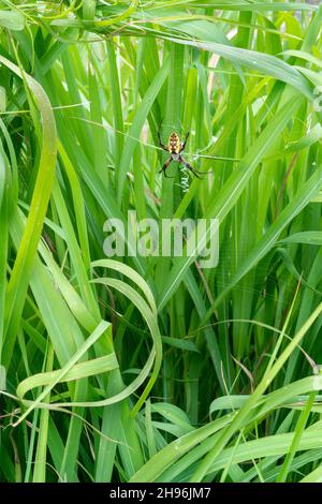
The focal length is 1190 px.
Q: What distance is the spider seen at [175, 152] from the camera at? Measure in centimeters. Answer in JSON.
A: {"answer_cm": 117.1}
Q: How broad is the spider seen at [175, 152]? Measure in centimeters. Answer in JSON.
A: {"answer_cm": 3.6}
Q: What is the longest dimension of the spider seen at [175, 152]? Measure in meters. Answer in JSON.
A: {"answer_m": 0.060}
